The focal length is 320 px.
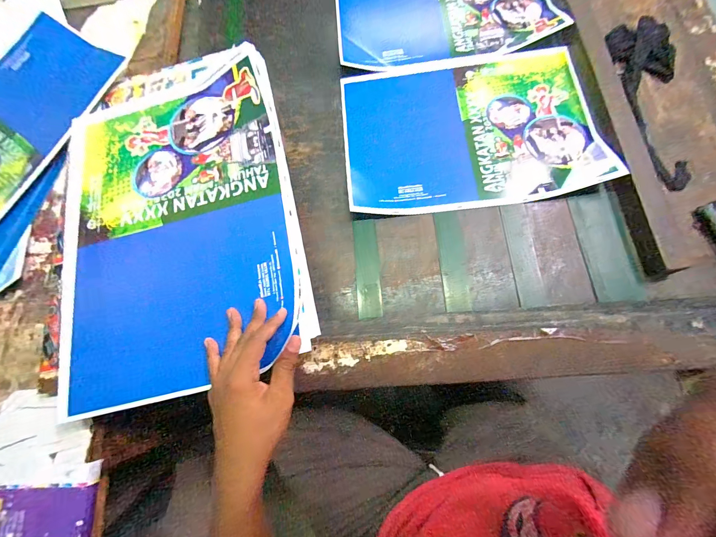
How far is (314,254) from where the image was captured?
55.8cm

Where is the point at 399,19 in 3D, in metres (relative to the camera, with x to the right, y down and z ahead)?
(0.092, -0.551, 0.698)

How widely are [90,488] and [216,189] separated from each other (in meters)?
0.416

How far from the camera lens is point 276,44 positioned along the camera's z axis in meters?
0.696

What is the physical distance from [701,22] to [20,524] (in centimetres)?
140.6

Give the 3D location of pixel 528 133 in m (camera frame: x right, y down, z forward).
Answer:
(0.315, -0.249, 0.583)

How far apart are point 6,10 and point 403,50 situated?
0.839 metres

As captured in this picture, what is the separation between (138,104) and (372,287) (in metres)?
0.505

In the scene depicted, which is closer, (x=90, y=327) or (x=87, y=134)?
(x=90, y=327)

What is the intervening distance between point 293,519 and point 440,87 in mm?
815

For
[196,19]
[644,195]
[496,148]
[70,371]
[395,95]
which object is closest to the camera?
[70,371]

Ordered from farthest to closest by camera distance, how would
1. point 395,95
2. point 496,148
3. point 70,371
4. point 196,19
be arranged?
1. point 196,19
2. point 395,95
3. point 496,148
4. point 70,371

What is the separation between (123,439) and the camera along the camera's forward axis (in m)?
0.473

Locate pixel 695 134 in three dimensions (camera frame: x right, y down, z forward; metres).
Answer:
(0.592, -0.235, 0.552)

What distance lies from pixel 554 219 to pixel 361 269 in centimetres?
33.4

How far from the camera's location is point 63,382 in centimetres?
39.2

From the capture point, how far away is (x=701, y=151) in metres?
0.541

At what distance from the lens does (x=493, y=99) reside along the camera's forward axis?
0.608 m

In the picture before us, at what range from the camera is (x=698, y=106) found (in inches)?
22.32

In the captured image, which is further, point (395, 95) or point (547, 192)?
point (395, 95)

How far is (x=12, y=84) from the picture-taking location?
1.982 ft

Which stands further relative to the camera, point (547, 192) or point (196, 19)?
point (196, 19)

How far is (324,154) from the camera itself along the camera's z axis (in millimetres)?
611
